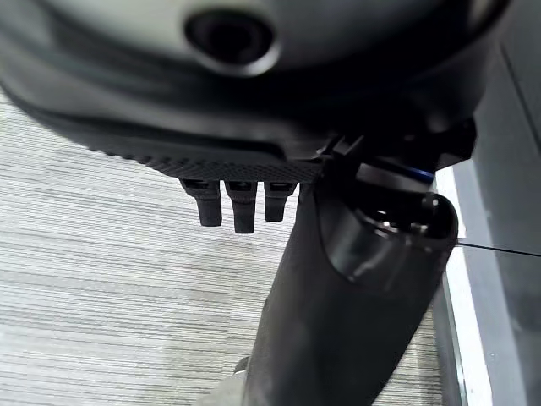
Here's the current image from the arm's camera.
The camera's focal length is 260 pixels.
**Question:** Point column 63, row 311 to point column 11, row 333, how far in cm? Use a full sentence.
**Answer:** Point column 63, row 311 and point column 11, row 333 sit about 9.3 cm from each other.

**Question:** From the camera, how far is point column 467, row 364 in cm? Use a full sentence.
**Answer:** The depth of point column 467, row 364 is 48.8 cm.

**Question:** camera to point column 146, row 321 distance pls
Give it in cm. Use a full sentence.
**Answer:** The distance between the lens and point column 146, row 321 is 50.7 cm.

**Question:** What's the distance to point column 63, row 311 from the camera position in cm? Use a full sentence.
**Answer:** The camera is separated from point column 63, row 311 by 49.0 cm.

